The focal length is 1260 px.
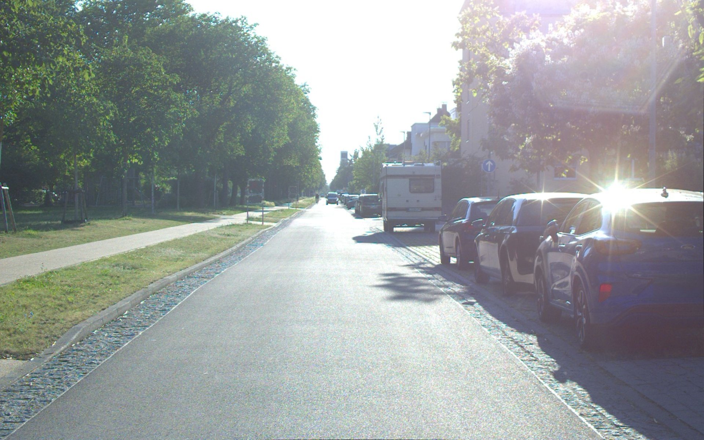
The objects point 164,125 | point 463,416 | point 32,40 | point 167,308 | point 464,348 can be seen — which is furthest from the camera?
point 164,125

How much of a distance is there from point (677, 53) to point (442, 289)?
47.9 feet

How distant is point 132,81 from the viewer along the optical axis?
51.2 metres

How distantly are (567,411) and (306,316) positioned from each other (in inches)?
255

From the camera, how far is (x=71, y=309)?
15.4m

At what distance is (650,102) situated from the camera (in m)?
29.3

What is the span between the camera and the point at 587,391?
1003 centimetres

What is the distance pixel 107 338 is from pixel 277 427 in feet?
17.8

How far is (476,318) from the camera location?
50.6 ft

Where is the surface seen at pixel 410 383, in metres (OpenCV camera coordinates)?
(0.49, 1.34, 10.06)

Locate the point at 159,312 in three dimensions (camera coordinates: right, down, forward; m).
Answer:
(-2.41, 1.22, 15.92)

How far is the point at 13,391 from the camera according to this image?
982cm

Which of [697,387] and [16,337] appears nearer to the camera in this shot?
[697,387]

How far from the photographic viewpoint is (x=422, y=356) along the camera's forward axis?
38.2 feet

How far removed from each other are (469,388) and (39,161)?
6582 cm

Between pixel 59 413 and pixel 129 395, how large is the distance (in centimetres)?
84

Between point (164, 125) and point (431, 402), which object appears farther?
point (164, 125)

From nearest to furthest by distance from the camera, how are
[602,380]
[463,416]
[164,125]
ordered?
[463,416] < [602,380] < [164,125]

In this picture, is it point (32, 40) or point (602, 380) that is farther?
point (32, 40)

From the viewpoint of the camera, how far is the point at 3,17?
21.7 m

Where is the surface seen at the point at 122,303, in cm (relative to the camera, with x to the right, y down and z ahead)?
(-288, 111, 1593)

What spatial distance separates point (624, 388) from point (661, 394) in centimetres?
45

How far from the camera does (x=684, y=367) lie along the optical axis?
11.0 meters
